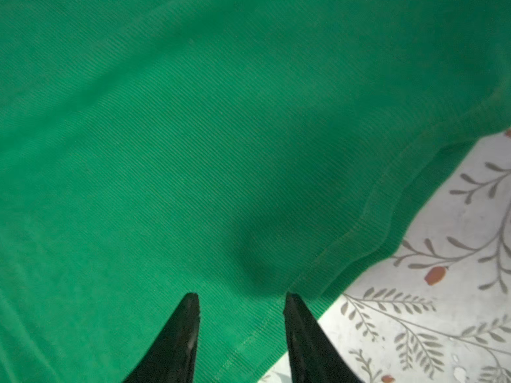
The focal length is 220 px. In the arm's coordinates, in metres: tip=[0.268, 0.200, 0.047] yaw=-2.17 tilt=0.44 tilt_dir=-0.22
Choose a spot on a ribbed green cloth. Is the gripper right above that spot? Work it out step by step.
Ribbed green cloth: pixel (216, 143)
Where the gripper would land: (248, 275)
Gap right in the image ~ -0.016 m
Gap up in the image ~ 0.068 m
Image right, in the arm's axes = (cos(yaw), sin(yaw)) = (cos(-2.17), sin(-2.17)) = (-0.564, -0.826)
Image up, in the arm's axes = (-sin(yaw), cos(yaw)) = (0.826, -0.564)
Move = gap right * image right + gap up * image up = -0.016 * (-0.564, -0.826) + 0.068 * (0.826, -0.564) = (0.065, -0.025) m
New position = tip + move = (0.268, 0.200) + (0.065, -0.025) = (0.333, 0.175) m
Distance to move = sqrt(0.065**2 + (-0.025)**2) = 0.070 m
Lined up (within 0.02 m)? 0.070 >= 0.02, so no
